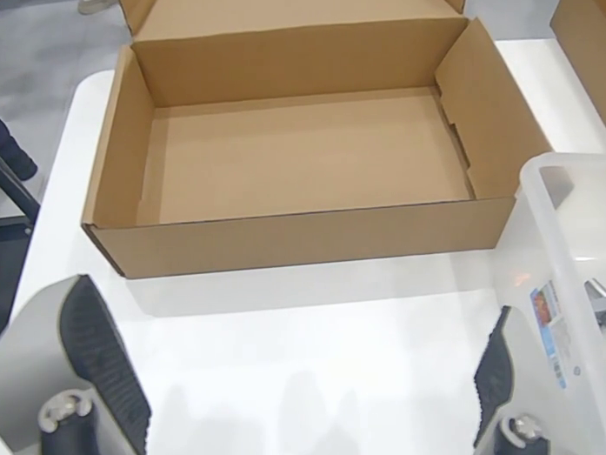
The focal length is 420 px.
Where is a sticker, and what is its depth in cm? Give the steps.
Pixel: (545, 303)
Edge pixels: (540, 288), (567, 372)
Apparent span = sqrt((567 - 540)**2 + (372 - 288)**2) = 88 px
True span ~ 4.9 cm
Depth = focal length * true span / apparent span = 420 * 4.9 / 88 = 23.4 cm
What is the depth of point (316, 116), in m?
0.40
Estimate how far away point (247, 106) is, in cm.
40.6
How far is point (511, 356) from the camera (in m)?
0.10
